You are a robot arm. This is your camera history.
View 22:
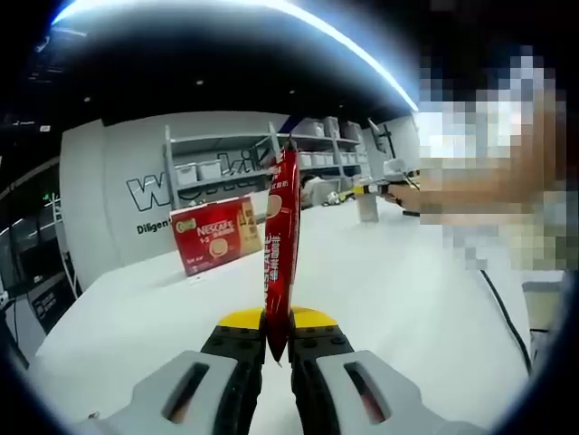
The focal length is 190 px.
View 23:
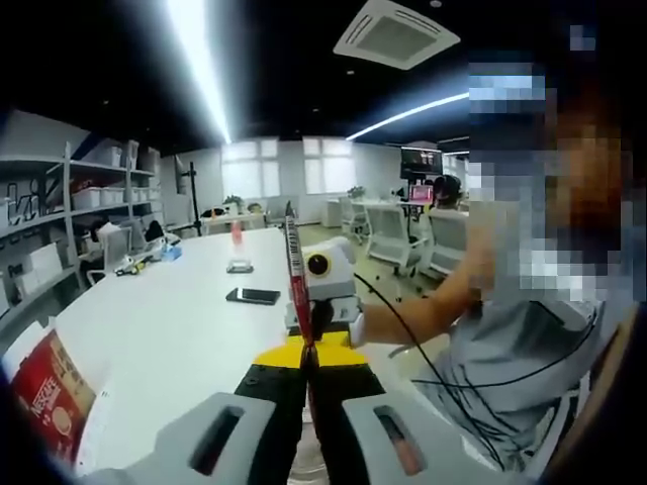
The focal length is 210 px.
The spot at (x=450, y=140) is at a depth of 420.3 cm.
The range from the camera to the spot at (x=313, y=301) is 23.8 cm.
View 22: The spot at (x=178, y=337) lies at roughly 20.2 cm from the camera.
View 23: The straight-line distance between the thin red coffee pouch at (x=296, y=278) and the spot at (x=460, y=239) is 173.0 cm.
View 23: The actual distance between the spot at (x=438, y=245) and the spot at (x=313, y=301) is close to 181.6 cm.
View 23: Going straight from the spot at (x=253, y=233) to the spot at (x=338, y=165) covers 422.8 cm.
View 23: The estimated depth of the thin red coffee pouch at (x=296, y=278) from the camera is 11.4 cm.
